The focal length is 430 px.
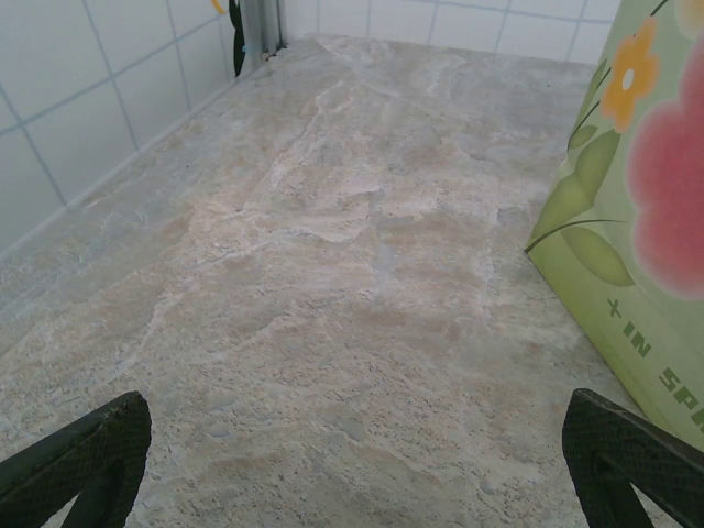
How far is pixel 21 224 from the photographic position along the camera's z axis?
0.922 ft

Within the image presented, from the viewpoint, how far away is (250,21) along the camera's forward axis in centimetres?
48.3

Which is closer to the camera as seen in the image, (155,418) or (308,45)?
(155,418)

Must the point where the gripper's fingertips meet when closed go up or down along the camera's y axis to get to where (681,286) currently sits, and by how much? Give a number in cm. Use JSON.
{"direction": "up", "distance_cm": 2.7}

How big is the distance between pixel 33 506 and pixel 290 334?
0.121 m

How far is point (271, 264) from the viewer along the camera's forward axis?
0.212 m

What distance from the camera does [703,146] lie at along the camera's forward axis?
120 mm

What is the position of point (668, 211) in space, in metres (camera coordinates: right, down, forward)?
(0.099, -0.017, 0.133)

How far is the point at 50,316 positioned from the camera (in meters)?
0.187

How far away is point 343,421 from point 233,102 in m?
0.287

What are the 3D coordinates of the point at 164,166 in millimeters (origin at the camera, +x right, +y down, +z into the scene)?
(-120, -64, 277)

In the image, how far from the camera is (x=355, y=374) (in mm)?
168

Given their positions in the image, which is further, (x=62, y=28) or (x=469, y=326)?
(x=62, y=28)

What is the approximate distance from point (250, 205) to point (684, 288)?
0.664 feet

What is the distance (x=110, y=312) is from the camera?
0.189m

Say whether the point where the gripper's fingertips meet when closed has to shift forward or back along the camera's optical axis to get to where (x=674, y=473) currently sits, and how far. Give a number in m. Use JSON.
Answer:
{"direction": "back", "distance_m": 0.032}

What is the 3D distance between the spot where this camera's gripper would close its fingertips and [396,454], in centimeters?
6.0

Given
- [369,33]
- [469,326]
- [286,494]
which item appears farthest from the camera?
[369,33]

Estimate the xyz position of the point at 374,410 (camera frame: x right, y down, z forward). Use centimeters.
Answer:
(0.9, 5.3, 15.7)

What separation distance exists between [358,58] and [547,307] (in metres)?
0.337

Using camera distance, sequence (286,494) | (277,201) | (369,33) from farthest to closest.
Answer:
(369,33), (277,201), (286,494)

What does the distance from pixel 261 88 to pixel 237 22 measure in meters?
0.162

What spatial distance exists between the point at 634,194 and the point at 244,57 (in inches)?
18.50

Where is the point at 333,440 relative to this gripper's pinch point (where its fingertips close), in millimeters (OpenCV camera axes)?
(-7, 27, 53)

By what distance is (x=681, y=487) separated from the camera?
0.204 ft

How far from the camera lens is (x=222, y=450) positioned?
0.477 feet
